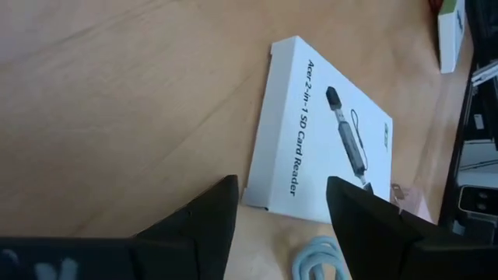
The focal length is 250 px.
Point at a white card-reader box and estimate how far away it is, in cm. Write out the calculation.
Pixel: (323, 140)
Opposite edges: (312, 220), (340, 72)
Apparent size = √((340 − 312)² + (220 − 72)²) = 151 px
Real size ≈ 7.8 cm
Distance from the camera = focal length × real size ÷ apparent size = 250 × 7.8 ÷ 151 = 12.9 cm
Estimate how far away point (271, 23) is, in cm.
12.8
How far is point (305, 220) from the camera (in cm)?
13.5
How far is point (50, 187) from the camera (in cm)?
6.7
